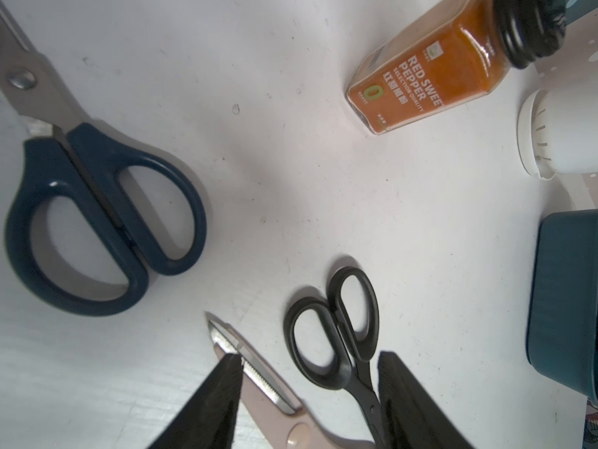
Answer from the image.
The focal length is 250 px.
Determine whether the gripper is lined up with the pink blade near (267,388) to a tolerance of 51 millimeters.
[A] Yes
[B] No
B
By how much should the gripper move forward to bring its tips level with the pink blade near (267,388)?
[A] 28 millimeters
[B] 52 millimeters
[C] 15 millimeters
A
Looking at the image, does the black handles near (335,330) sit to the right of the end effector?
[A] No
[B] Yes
B
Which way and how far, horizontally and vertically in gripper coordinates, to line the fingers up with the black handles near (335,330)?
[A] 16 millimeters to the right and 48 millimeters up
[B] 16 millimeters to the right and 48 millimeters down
B
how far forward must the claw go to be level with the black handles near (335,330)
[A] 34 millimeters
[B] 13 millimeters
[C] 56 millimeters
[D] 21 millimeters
C
